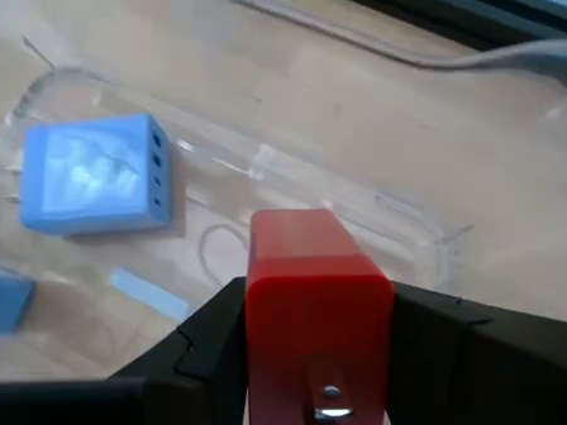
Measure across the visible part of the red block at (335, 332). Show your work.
True span ≈ 2.9 cm
Edges: (244, 332), (390, 332)
Apparent span = 390 - 244 = 146 px
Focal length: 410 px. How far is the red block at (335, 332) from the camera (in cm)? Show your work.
Depth = focal length · true span / apparent span = 410 · 2.9 / 146 = 8.1 cm
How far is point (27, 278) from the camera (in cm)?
19.2
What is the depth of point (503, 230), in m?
0.18
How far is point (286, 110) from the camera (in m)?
0.20
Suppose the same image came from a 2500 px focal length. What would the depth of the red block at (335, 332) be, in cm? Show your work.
Depth = focal length · true span / apparent span = 2500 · 2.9 / 146 = 49.7 cm
